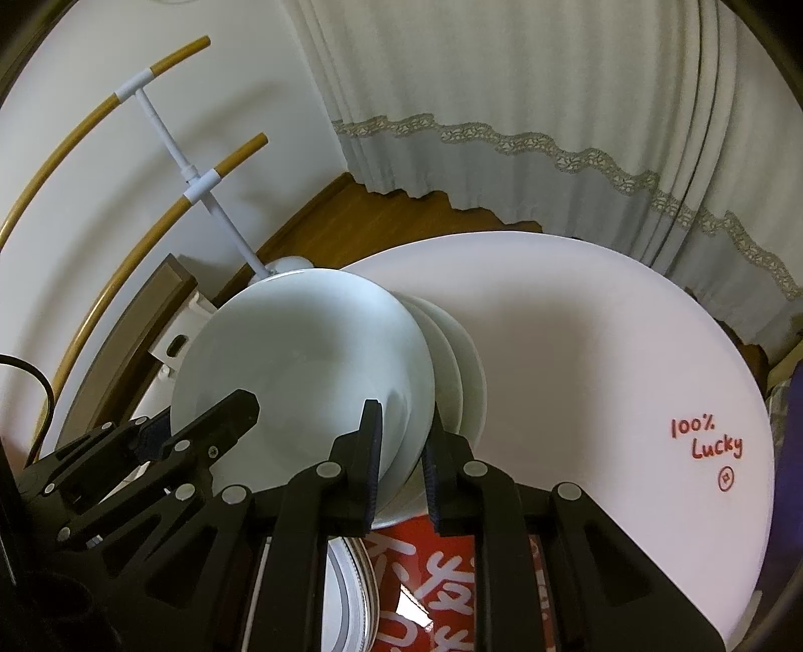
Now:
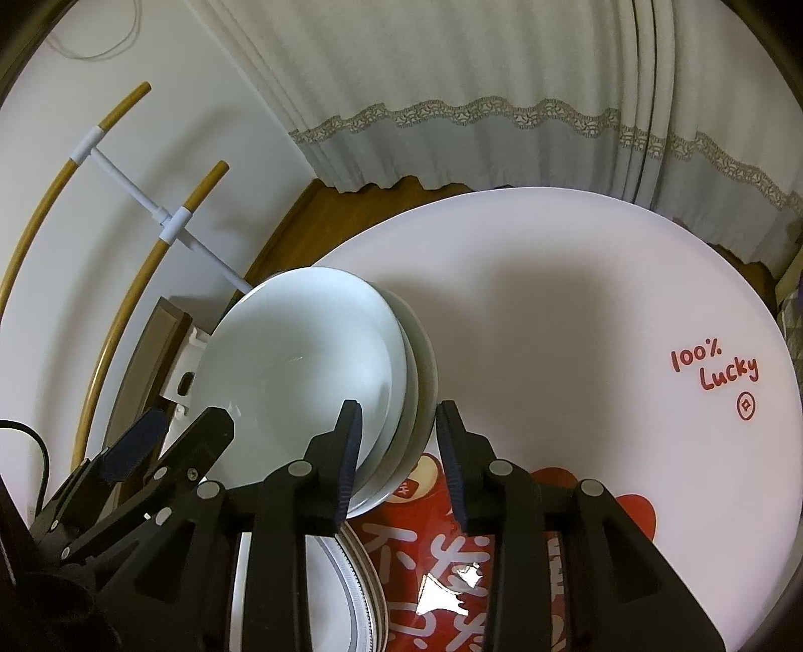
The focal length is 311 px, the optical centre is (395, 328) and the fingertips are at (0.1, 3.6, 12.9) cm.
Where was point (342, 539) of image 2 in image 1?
[350, 542]
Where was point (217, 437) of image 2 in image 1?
[242, 419]
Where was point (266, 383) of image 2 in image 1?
[274, 372]
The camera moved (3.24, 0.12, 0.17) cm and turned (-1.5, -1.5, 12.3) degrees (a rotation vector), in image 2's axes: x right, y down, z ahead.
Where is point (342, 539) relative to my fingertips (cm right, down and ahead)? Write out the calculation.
In image 1: (350, 542)
Lens distortion: too large to triangulate
Estimated depth ≈ 13.6 cm
Right of the camera ≈ -2.8 cm
Down from the camera ≈ 11.3 cm
Offset = (right, down, depth) - fingertips = (-2.8, 11.3, 13.6) - (0.1, 3.6, 12.9) = (-2.9, 7.7, 0.7) cm
Would the fingertips close on that exact spot? no
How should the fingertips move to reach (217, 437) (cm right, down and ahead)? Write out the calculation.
In image 1: (242, 419)
Lens distortion: too large to triangulate
Estimated depth ≈ 11.1 cm
Right of the camera ≈ -7.7 cm
Down from the camera ≈ 4.7 cm
Offset = (right, down, depth) - fingertips = (-7.7, 4.7, 11.1) - (0.1, 3.6, 12.9) = (-7.8, 1.1, -1.8) cm
Would the fingertips close on that exact spot? no
